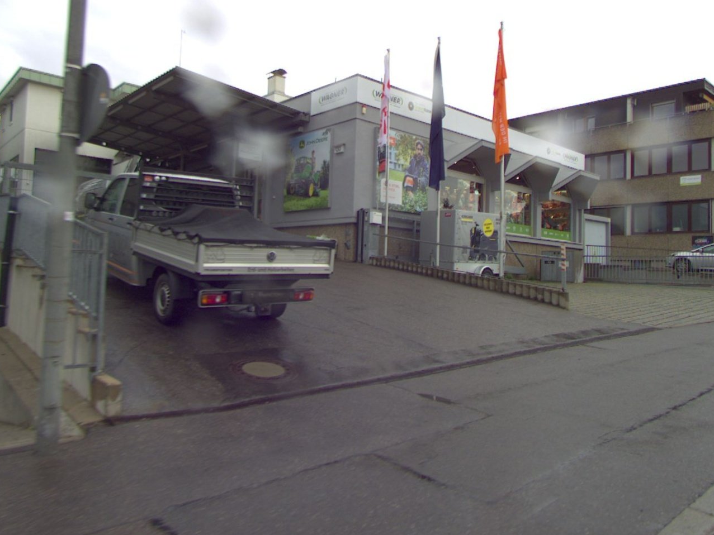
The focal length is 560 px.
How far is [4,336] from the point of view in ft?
22.8

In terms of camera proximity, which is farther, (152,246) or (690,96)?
(690,96)

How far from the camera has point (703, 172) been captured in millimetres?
30755

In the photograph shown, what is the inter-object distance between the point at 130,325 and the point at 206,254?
152 centimetres

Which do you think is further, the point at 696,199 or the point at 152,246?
the point at 696,199

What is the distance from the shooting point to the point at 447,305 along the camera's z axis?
10719mm

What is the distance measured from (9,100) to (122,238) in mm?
32632

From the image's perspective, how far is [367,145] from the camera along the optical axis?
1731 cm

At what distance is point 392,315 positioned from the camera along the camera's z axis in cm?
920

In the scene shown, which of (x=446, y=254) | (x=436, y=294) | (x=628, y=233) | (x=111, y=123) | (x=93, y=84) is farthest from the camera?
(x=628, y=233)

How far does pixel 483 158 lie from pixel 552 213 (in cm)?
820

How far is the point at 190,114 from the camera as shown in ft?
65.5

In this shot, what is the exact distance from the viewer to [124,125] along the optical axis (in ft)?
69.5

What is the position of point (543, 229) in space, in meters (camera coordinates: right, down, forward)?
(8.07, -1.63, 24.62)

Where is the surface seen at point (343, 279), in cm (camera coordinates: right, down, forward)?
(-31, 25, 1248)

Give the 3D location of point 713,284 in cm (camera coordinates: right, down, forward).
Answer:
(1220, 53, 1980)

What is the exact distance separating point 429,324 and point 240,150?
1292 centimetres

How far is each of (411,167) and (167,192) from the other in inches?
460

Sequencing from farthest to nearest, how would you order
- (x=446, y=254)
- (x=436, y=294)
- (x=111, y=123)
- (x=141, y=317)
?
(x=111, y=123) > (x=446, y=254) > (x=436, y=294) > (x=141, y=317)

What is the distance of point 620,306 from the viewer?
13.1 m

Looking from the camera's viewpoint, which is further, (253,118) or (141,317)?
(253,118)

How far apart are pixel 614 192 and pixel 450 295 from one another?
87.4ft

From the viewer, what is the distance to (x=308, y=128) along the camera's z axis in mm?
18837
